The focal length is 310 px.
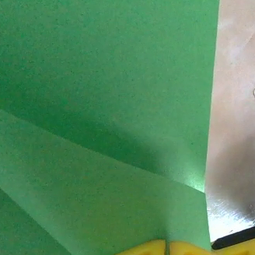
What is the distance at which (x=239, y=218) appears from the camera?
0.493ft

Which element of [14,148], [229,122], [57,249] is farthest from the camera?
[229,122]

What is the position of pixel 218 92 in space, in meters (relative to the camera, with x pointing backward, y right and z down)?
(-0.110, 0.033, -0.013)

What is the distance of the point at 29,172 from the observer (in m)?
0.068

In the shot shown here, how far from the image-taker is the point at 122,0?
7.8 centimetres

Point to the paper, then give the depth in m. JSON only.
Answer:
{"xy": [78, 95], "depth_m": 0.080}

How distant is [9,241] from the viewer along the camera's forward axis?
0.262 ft

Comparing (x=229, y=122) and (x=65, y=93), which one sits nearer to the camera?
(x=65, y=93)

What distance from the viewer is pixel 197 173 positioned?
11.7 centimetres

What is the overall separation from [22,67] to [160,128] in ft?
0.149

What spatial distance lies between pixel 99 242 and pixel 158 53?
0.054 meters

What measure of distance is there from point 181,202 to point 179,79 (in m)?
0.038

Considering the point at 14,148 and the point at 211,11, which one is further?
the point at 211,11

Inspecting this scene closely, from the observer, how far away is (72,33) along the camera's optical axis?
0.244 ft

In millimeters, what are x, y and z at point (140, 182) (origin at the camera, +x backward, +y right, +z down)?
(-79, 3, 14)

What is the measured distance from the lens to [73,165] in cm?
7.0

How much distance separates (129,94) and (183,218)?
0.041 m

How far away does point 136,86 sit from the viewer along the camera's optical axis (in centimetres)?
8.9
